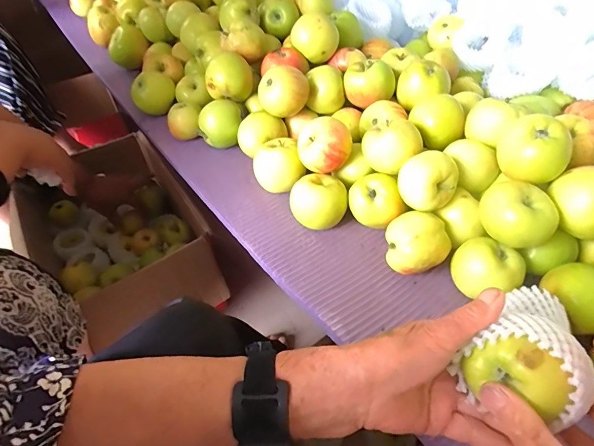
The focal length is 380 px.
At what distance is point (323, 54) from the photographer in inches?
21.10

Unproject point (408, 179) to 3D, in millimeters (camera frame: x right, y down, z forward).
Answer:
(115, -45, 392)

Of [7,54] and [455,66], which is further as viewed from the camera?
[7,54]

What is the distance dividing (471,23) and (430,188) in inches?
14.75

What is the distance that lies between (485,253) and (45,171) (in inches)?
22.97

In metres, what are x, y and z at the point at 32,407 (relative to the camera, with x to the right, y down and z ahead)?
(-0.162, 0.113, 0.233)

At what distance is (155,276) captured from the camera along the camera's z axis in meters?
0.657

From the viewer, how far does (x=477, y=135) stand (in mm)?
413

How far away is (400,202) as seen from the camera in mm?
408

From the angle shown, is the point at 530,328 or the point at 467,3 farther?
the point at 467,3

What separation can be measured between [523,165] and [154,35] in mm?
654

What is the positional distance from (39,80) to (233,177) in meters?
0.823

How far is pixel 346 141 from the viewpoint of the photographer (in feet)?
1.433

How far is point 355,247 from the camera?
1.447 ft

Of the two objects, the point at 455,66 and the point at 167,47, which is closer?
the point at 455,66

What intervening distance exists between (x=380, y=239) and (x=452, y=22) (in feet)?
1.295

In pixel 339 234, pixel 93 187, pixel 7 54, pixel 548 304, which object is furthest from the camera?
pixel 7 54

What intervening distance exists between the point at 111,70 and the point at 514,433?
834 mm

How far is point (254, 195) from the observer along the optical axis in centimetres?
50.2

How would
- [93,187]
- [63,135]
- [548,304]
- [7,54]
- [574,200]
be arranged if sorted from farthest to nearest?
[63,135] → [7,54] → [93,187] → [574,200] → [548,304]

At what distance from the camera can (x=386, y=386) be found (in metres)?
0.236

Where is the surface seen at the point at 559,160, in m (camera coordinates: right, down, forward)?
(0.241, -0.057, 0.350)

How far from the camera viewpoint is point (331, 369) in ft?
0.795
